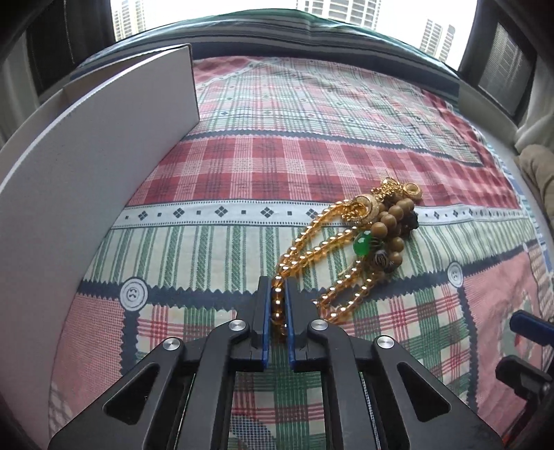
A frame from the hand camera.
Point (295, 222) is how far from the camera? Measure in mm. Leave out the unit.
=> 148
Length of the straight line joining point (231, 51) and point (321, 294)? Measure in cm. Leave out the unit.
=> 51.0
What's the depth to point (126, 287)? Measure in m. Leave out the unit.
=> 0.113
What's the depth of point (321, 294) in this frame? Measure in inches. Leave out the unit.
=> 4.8
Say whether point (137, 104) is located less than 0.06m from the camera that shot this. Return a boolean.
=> False
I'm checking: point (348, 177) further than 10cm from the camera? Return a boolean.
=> True
